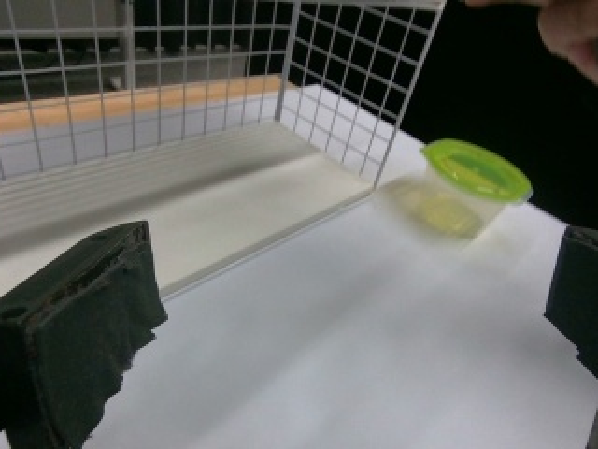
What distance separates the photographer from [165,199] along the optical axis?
335 mm

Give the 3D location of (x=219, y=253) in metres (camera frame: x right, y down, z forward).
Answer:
(-0.058, 0.021, 0.300)

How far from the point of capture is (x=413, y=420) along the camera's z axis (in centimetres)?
24.3

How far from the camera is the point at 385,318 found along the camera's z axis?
0.30 meters

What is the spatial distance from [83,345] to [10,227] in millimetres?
268

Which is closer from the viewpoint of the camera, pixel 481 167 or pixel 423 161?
pixel 481 167

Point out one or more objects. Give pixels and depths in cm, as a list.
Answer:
- green lid (471, 176): 39.0 cm

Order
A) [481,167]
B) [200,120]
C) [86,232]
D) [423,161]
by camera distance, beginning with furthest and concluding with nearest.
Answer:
[423,161], [200,120], [481,167], [86,232]

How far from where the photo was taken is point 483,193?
35.9 centimetres

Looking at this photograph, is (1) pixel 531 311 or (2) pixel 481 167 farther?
(2) pixel 481 167

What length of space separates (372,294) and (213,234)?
0.435 feet

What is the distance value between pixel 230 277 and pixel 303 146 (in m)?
0.20

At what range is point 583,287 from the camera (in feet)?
0.27

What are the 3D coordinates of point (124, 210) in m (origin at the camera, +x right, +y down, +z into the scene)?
(-0.133, -0.011, 0.314)

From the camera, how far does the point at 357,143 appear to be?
0.52 metres

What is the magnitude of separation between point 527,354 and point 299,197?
22.7cm

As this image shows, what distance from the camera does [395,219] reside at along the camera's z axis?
40.5cm

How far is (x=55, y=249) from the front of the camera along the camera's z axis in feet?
0.89
